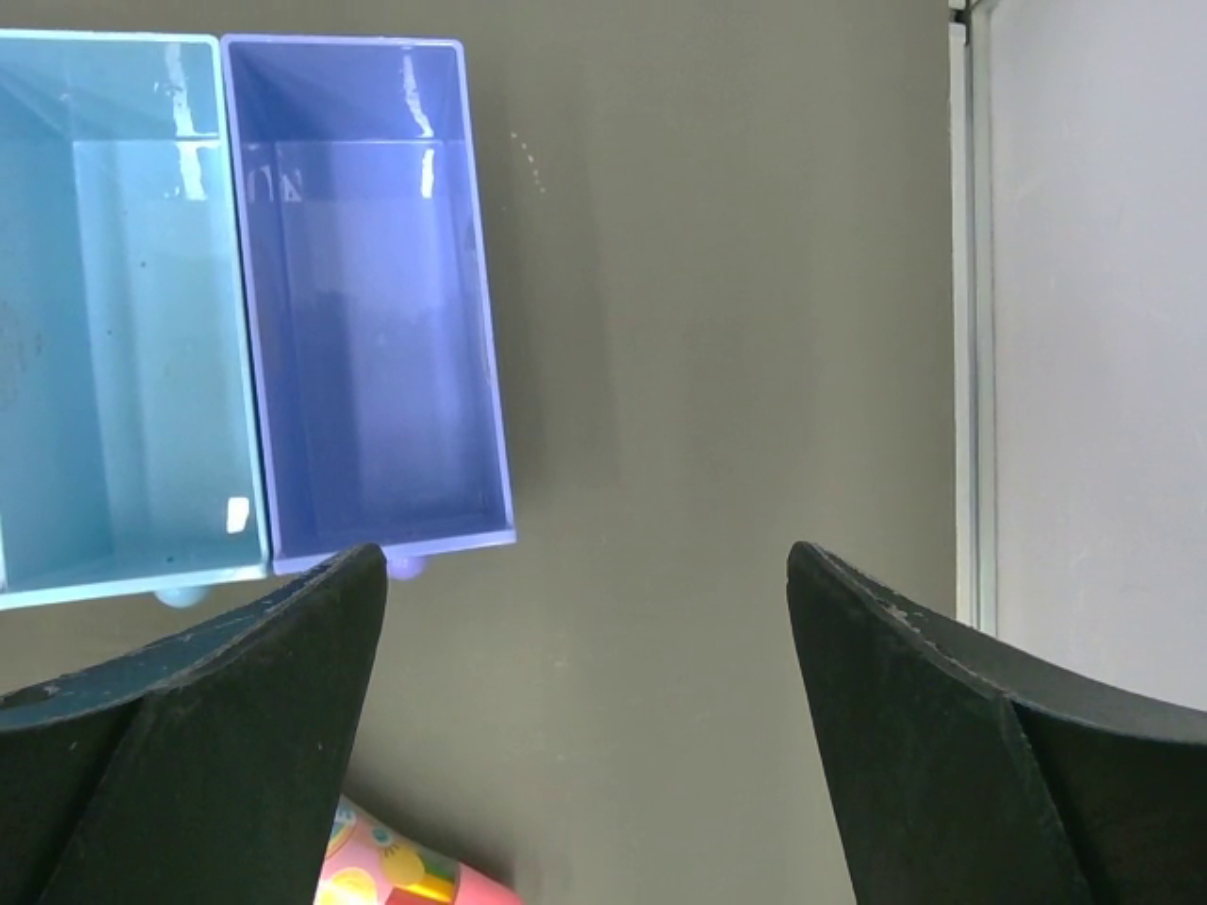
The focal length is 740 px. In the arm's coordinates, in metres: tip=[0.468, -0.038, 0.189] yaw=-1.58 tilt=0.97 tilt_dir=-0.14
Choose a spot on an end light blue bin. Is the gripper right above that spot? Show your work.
End light blue bin: at (127, 425)
Where the gripper would land: (512, 537)
Offset right in the image: about -0.149 m
Offset up in the image: about 0.043 m
Image right, in the arm's axes = (cos(yaw), sin(yaw)) = (cos(-1.58), sin(-1.58)) = (-0.009, -1.000)
Image up, in the arm's axes = (-sin(yaw), cos(yaw)) = (1.000, -0.009)
Move = offset right * image right + offset up * image up = -0.149 * (-0.009, -1.000) + 0.043 * (1.000, -0.009) = (0.044, 0.149) m
Target = tip + move = (0.468, -0.038) + (0.044, 0.149) = (0.512, 0.111) m
Distance to move = sqrt(0.044^2 + 0.149^2) = 0.155 m
Lined up (within 0.02 m)? 0.155 >= 0.02, so no
